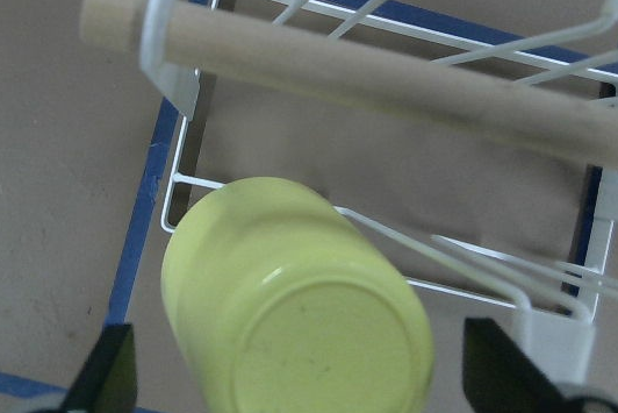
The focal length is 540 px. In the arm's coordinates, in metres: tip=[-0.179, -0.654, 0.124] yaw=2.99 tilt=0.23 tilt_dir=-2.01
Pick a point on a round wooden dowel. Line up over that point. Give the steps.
Round wooden dowel: pixel (369, 73)
Going straight down, the gripper lands at: (295, 333)
Error right in the image ~ 0.009 m
Error up in the image ~ 0.064 m
Image right, in the arm's axes = (cos(yaw), sin(yaw)) = (cos(2.99), sin(2.99)) = (-0.989, 0.151)
Image up, in the arm's axes = (-sin(yaw), cos(yaw)) = (-0.151, -0.989)
Move = error right * image right + error up * image up = 0.009 * (-0.989, 0.151) + 0.064 * (-0.151, -0.989) = (-0.019, -0.062) m
Target = tip + move = (-0.179, -0.654) + (-0.019, -0.062) = (-0.198, -0.716) m
Distance to move = sqrt((-0.019)**2 + (-0.062)**2) = 0.065 m
Already lined up (within 0.02 m)? 0.065 >= 0.02, so no
